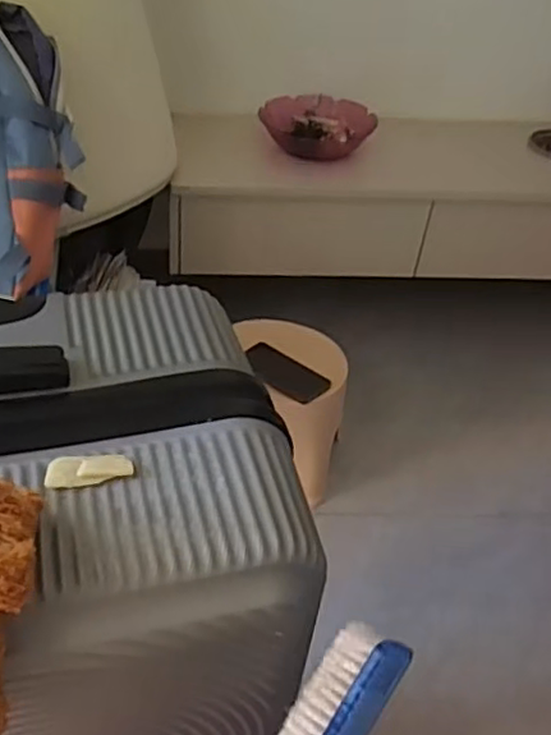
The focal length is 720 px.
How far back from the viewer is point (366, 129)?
162.0 centimetres

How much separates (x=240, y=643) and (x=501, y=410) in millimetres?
1536

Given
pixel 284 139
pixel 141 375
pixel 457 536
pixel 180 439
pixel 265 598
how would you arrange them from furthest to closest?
pixel 284 139 > pixel 457 536 > pixel 141 375 > pixel 180 439 > pixel 265 598

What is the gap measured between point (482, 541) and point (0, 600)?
1.276m

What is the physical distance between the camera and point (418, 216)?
5.267ft

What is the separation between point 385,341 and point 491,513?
548 mm

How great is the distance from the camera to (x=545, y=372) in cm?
194.1

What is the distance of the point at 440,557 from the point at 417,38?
44.36 inches

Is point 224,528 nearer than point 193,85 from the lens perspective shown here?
Yes

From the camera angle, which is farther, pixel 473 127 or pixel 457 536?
pixel 473 127

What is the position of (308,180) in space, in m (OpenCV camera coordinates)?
(0.067, -0.399, 1.604)

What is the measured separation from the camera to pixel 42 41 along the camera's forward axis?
102.4 centimetres

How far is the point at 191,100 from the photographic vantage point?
166.1 cm

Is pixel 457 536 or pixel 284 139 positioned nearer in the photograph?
pixel 457 536

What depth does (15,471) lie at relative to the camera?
1.214ft

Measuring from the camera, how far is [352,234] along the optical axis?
1636 mm

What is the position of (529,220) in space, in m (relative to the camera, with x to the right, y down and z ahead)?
(0.608, -0.349, 1.833)

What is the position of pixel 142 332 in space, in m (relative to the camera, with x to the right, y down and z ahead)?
(-0.088, -0.022, 0.470)

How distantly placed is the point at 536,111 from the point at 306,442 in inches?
39.12

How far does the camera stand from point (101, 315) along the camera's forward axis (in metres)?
0.480

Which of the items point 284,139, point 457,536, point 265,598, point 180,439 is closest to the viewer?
point 265,598

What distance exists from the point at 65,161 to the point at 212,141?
59.3 cm

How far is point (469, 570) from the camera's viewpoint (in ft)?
4.352
